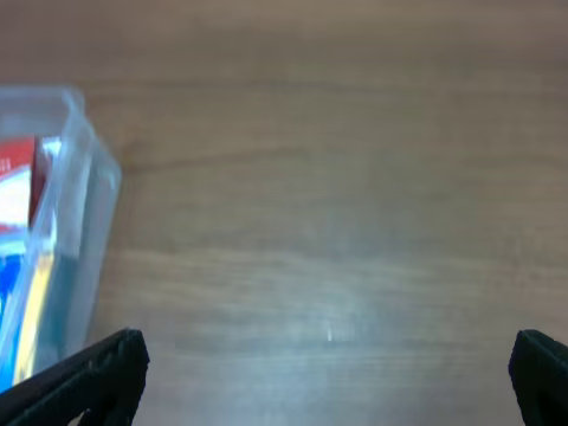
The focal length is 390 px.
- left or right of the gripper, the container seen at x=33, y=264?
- left
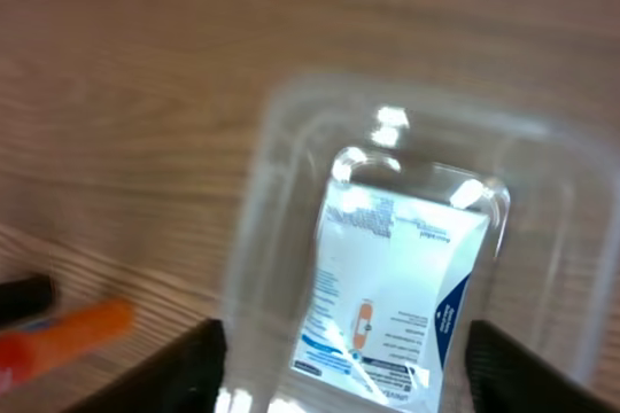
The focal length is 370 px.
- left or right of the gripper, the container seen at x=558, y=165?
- right
